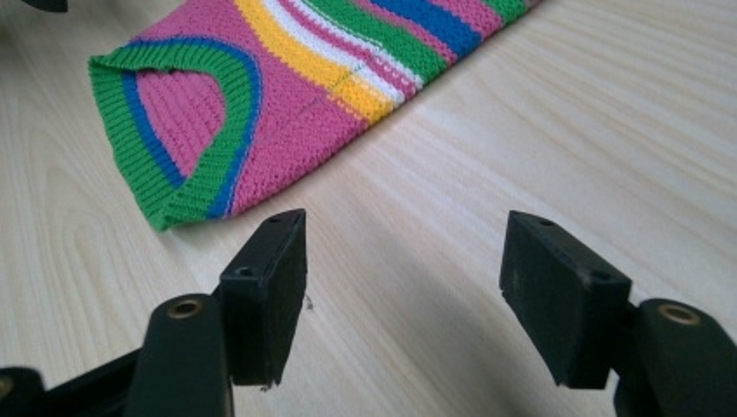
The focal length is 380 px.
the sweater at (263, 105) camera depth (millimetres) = 180
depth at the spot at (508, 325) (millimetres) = 121
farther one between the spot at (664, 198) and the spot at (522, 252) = spot at (664, 198)
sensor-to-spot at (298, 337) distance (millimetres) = 136
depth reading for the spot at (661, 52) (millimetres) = 149
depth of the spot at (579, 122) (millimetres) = 145
